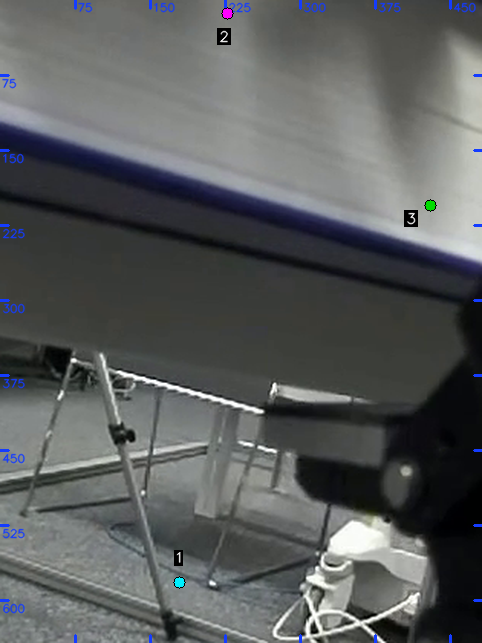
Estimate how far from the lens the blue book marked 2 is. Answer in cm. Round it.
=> 13
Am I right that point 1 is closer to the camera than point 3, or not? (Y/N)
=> N.
